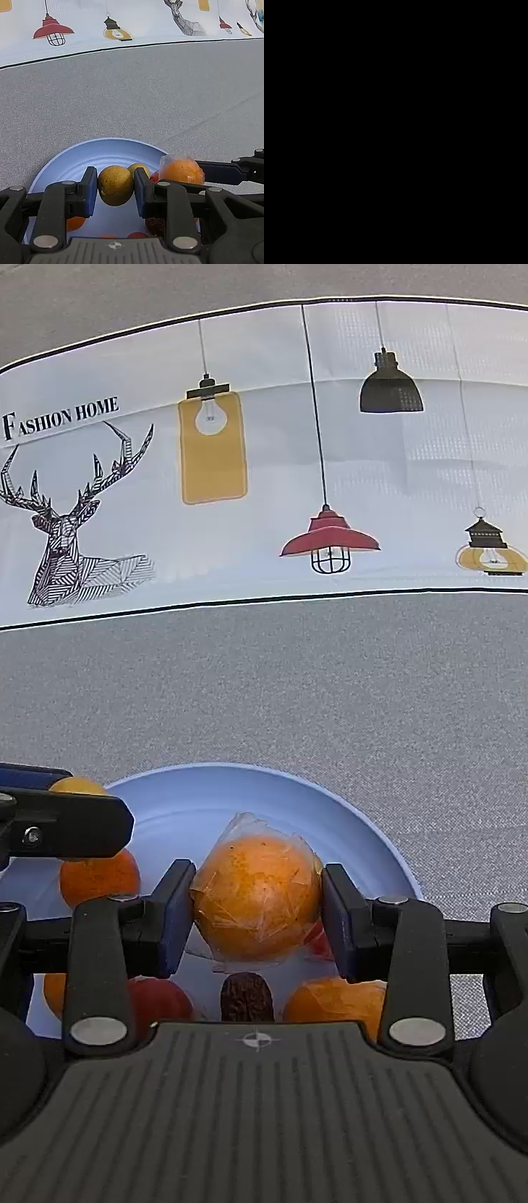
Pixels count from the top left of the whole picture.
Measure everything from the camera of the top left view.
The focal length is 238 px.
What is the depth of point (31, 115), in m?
0.291
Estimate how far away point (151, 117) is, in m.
0.348
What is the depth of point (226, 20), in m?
0.770
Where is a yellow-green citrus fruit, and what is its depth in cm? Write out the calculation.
Position in the image: (116, 186)
Endpoints: (116, 165), (116, 206)
Apparent span = 206 - 165 = 41 px
Physical span ≈ 2.5 cm
Depth = focal length · physical span / apparent span = 238 · 2.5 / 41 = 14.5 cm
